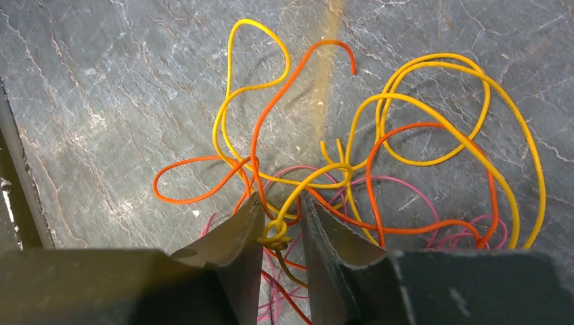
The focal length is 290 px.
(1) distance camera point <304, 146>
Solution: Maybe 15.5 centimetres.
(2) Range to point <266, 137>?
Solution: Close to 16.2 centimetres.
(3) closer one? point <420, 137> / point <64, 201>
Solution: Point <420, 137>.
(4) Looking at this photo, what's the depth of point <21, 46>?
Solution: Approximately 22.5 centimetres.
(5) From this vantage point, how far off is point <353, 61>?
Solution: Depth: 14.6 centimetres.
